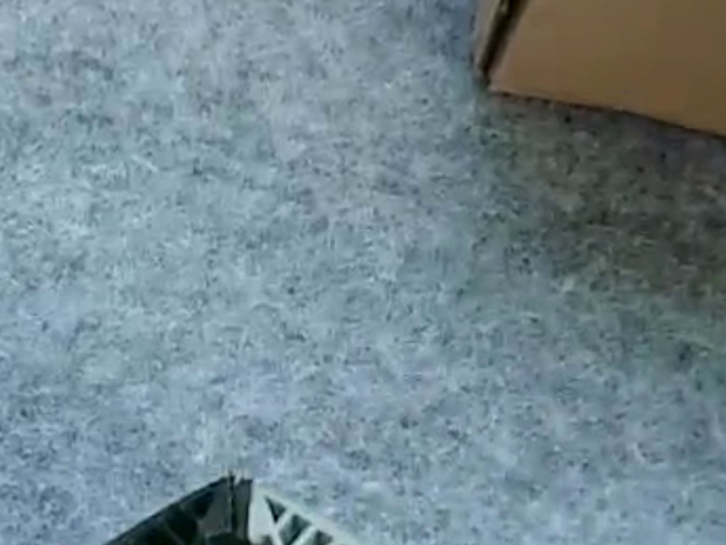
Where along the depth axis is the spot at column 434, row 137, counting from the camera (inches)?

6.6 in

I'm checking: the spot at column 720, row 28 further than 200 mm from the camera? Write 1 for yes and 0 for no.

0

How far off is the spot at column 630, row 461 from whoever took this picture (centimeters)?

15.6 cm

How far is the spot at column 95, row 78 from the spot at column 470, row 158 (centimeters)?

6.5 cm

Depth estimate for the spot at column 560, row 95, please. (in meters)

0.166 m

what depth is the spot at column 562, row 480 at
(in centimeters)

15.4 cm

